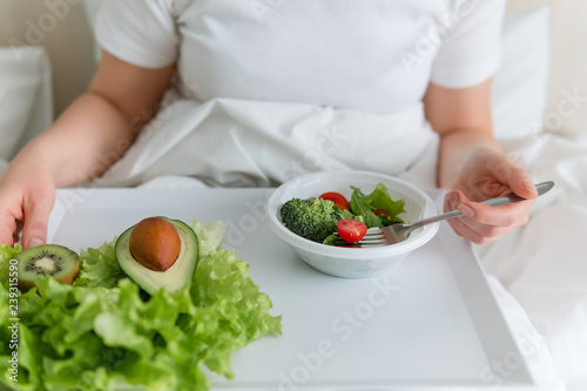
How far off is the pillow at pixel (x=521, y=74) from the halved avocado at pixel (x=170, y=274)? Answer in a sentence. A string stretched from the halved avocado at pixel (x=170, y=274) to the pillow at pixel (x=521, y=74) would measure 70.7 centimeters.
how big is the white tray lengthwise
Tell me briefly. At its longest, the white tray measures roughly 43.0 centimeters.
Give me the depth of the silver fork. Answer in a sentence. From the look of it, the silver fork is 73.0 centimeters from the camera.
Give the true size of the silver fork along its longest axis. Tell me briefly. Along its longest axis, the silver fork measures 20.0 centimeters.
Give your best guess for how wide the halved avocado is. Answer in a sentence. To grasp the halved avocado, the gripper must open about 6.4 centimeters.
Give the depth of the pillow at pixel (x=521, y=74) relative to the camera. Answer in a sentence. The camera sees the pillow at pixel (x=521, y=74) at a depth of 118.1 centimeters.
